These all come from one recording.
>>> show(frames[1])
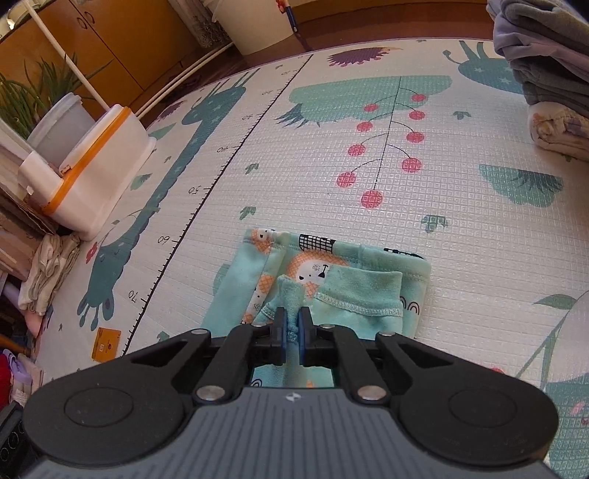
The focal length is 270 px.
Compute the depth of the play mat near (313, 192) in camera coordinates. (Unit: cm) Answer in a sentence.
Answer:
The play mat near (313, 192) has a depth from the camera of 32.0 centimeters.
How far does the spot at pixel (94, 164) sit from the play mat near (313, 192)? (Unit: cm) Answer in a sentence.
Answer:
The distance of the play mat near (313, 192) from the spot at pixel (94, 164) is about 60.3 centimeters.
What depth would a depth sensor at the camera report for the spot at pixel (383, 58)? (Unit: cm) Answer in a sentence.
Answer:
From the viewpoint of this photo, the spot at pixel (383, 58) is 45.6 centimeters away.
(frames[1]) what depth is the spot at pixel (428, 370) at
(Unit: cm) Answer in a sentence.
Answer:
Relative to the camera, the spot at pixel (428, 370) sits at a depth of 6.0 centimeters.
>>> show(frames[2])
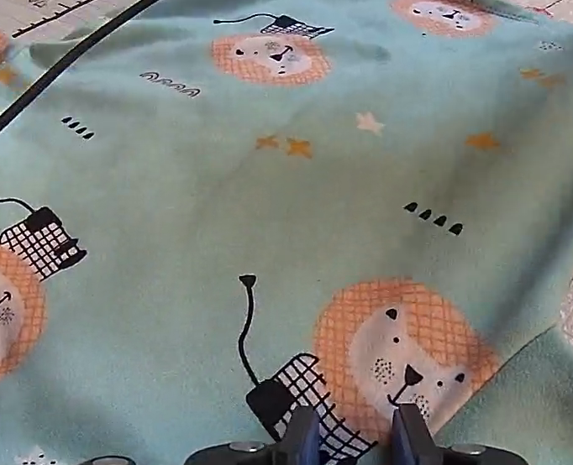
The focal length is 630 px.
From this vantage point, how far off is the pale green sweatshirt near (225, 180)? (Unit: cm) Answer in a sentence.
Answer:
The range from the camera to the pale green sweatshirt near (225, 180) is 24.7 centimeters.
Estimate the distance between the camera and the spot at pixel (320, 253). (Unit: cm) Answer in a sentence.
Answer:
The camera is separated from the spot at pixel (320, 253) by 21.6 centimeters.
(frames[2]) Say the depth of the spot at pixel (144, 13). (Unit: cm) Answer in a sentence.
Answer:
Relative to the camera, the spot at pixel (144, 13) sits at a depth of 37.2 centimeters.
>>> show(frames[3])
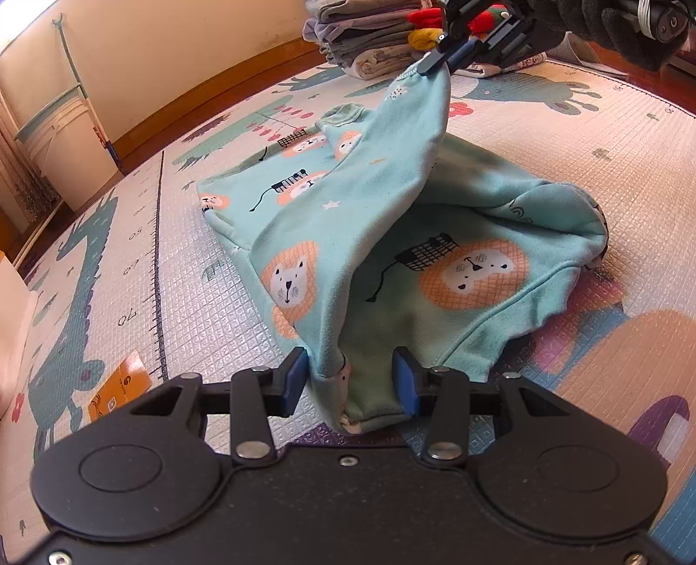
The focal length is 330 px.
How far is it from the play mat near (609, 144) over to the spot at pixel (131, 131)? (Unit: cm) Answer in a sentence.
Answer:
The estimated distance from the spot at pixel (131, 131) to the play mat near (609, 144) is 170.7 centimeters.
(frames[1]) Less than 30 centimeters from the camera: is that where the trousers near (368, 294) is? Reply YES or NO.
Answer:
YES
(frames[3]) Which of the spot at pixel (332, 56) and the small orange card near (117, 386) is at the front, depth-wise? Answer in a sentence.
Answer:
Weighing the spot at pixel (332, 56) against the small orange card near (117, 386) for camera distance, the nearer is the small orange card near (117, 386).
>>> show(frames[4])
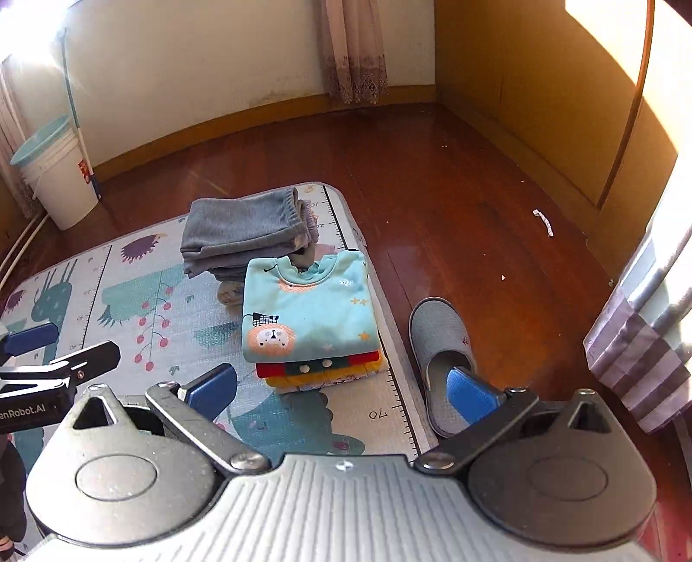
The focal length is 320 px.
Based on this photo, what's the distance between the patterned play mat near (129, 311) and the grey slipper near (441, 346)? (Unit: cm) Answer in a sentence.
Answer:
Measured point to point, the patterned play mat near (129, 311) and the grey slipper near (441, 346) are 73.4 centimeters apart.
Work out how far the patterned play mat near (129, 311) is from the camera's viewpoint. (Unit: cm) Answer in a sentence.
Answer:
The camera depth at the patterned play mat near (129, 311) is 70.0 centimeters.
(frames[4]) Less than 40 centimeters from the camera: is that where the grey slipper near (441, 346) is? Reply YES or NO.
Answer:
NO
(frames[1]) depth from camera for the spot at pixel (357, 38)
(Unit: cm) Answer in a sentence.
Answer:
The distance between the lens and the spot at pixel (357, 38) is 60.3 centimeters.
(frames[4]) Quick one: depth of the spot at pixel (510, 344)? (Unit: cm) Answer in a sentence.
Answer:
The range from the camera to the spot at pixel (510, 344) is 55.4 centimeters.
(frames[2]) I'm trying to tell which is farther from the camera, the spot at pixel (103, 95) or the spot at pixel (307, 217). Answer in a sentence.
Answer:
Measured from the camera, the farther of the spot at pixel (103, 95) and the spot at pixel (307, 217) is the spot at pixel (103, 95).
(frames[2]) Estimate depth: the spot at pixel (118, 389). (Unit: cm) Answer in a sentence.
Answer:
The spot at pixel (118, 389) sits 17.5 centimeters from the camera.
